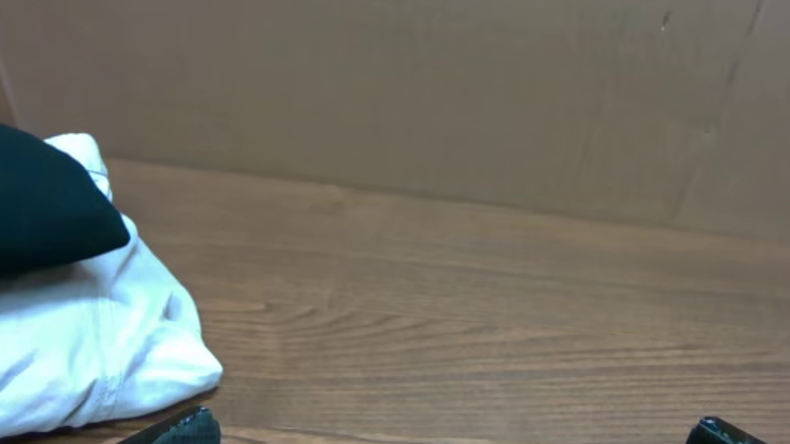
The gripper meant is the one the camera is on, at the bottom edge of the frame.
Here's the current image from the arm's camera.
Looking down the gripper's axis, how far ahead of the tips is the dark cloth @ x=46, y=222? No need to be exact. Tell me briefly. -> Something like 0.15 meters.
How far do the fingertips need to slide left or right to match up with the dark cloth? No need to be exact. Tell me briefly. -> It's 0.20 meters left.
